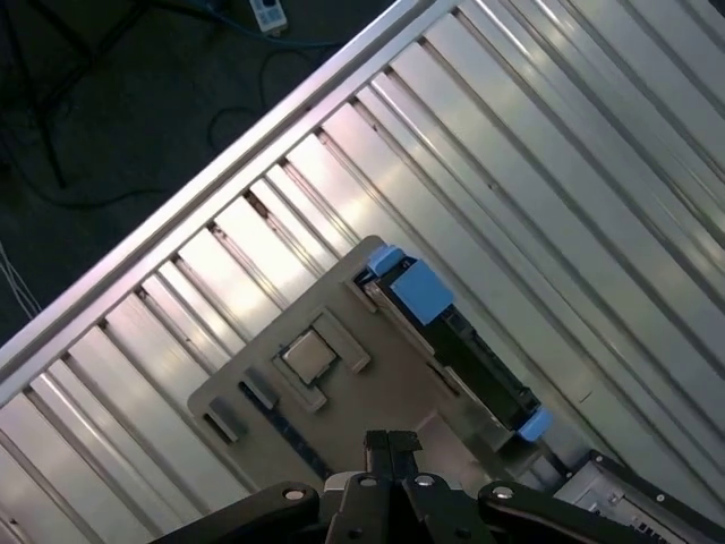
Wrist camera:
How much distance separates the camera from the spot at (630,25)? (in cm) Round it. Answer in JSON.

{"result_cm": 39}

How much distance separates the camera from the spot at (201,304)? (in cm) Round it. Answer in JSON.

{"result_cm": 37}

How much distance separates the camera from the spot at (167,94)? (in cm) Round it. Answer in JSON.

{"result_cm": 120}

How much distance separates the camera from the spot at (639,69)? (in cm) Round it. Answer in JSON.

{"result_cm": 39}

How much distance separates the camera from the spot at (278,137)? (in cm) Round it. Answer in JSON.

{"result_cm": 38}

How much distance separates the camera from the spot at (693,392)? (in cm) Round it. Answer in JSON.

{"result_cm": 38}

